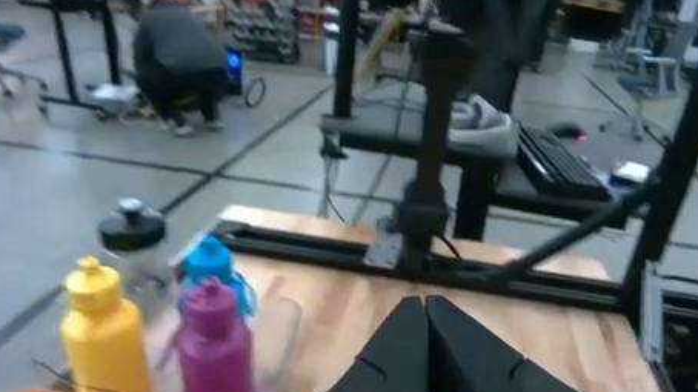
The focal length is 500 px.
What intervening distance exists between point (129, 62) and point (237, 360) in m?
5.030

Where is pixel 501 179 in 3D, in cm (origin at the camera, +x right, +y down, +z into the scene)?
(35.3, -3.8, 113.3)

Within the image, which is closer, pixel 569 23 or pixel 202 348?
pixel 569 23

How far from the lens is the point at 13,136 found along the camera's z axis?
380.0 cm

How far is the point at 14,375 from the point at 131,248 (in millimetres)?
1613

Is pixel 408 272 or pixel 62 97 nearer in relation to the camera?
pixel 408 272

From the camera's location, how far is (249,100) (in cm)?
512.0

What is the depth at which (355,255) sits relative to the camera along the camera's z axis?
0.887 meters

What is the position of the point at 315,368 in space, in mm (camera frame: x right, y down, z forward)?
(-43, 226, 645)

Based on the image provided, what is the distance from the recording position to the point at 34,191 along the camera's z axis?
119.22 inches

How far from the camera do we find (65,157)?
138.51 inches

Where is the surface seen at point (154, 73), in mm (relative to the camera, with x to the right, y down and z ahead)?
(-1483, -936, 3967)

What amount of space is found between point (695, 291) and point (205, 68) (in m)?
3.812

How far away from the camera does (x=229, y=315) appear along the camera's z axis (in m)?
0.471

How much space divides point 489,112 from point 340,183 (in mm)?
2344

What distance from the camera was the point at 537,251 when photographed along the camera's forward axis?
2.550ft

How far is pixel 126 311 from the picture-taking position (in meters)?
0.511

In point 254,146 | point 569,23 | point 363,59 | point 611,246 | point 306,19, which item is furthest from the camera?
point 306,19

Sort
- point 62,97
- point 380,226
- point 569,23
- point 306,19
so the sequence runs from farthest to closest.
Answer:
point 306,19
point 62,97
point 380,226
point 569,23

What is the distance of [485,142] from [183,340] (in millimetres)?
786

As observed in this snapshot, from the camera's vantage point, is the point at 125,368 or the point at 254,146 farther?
the point at 254,146

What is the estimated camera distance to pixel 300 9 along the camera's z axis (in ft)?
20.060

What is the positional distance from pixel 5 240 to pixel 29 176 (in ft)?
2.758
